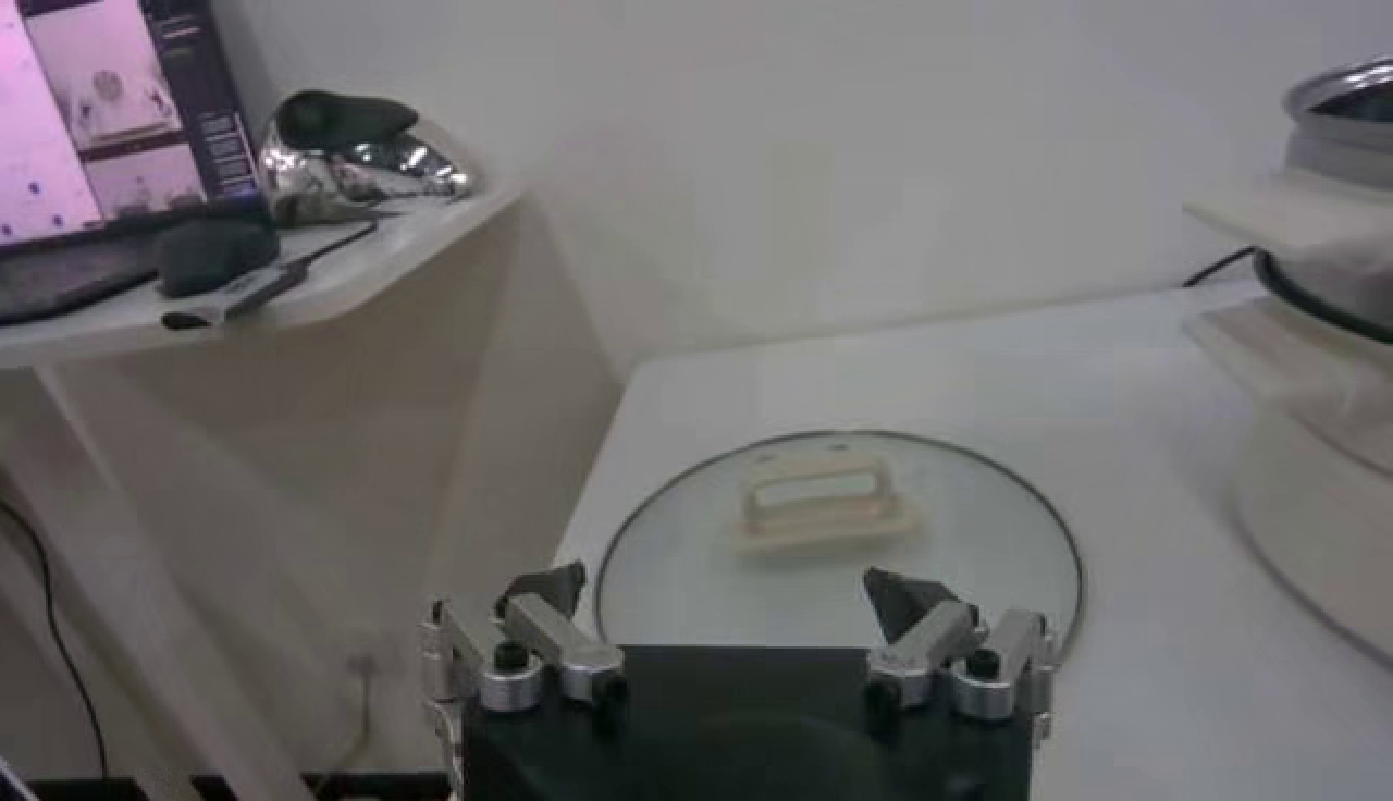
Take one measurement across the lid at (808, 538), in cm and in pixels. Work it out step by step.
True size ≈ 28.1 cm
Opposite edges: (617, 538), (1069, 538)
Apparent size = 1069 - 617 = 452 px
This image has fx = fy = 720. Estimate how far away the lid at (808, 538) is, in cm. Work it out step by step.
Distance from the camera = focal length * true size / apparent size = 720 * 28.1 / 452 = 44.8 cm
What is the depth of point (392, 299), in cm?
76.9
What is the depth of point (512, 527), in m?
0.905
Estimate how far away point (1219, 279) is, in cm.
66.6
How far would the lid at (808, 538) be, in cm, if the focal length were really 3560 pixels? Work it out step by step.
Distance from the camera = focal length * true size / apparent size = 3560 * 28.1 / 452 = 221.3 cm
